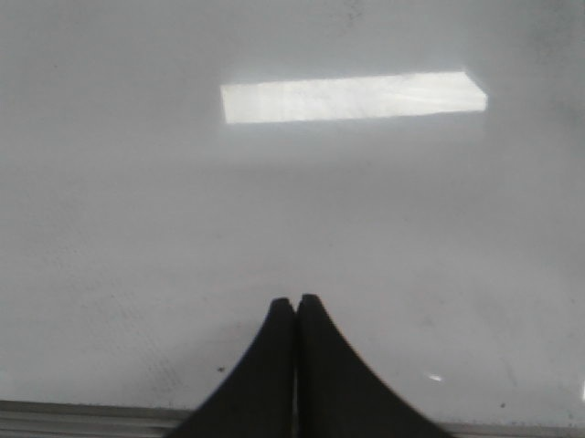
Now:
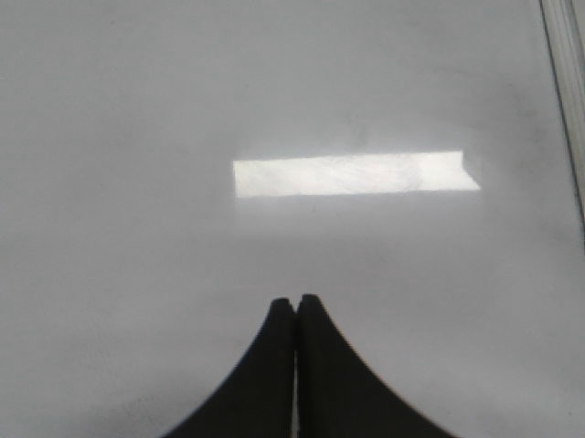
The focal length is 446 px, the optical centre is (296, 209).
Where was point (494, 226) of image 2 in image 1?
[503, 105]
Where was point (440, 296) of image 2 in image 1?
[437, 183]
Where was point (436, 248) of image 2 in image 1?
[436, 131]
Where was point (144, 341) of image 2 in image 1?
[113, 235]
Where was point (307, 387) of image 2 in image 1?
on the gripper
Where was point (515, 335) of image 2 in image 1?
[518, 222]
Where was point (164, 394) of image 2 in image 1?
[138, 289]
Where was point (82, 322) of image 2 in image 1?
[43, 216]
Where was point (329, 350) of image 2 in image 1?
on the gripper
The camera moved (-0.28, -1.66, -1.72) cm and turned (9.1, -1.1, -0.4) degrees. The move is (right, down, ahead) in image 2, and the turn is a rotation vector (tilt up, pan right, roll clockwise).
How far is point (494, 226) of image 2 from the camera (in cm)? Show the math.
In image 1: (503, 105)
Lens distortion: small
With the camera's turn undone = (503, 105) rotated by (-9.1, 1.1, 0.4) degrees = (509, 178)
Disparity in y = 178 - 226 = -48 px
Pixels from centre = 178 - 209 = -31 px
Depth = (focal length × move down - pixels from centre × move ahead) / disparity = (446 × (-1.66) - (-31) × (-1.72)) / (-48) = (-740.36 - 53.32) / (-48) = -793.68 / (-48) = 16.5 cm
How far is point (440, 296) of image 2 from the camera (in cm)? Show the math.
In image 1: (437, 183)
Lens distortion: small
With the camera's turn undone = (437, 183) rotated by (-9.1, 1.1, 0.4) degrees = (447, 255)
Disparity in y = 255 - 296 = -41 px
Pixels from centre = 255 - 209 = 46 px
Depth = (focal length × move down - pixels from centre × move ahead) / disparity = (446 × (-1.66) - 46 × (-1.72)) / (-41) = (-740.36 - (-79.12)) / (-41) = -661.24 / (-41) = 16.1 cm
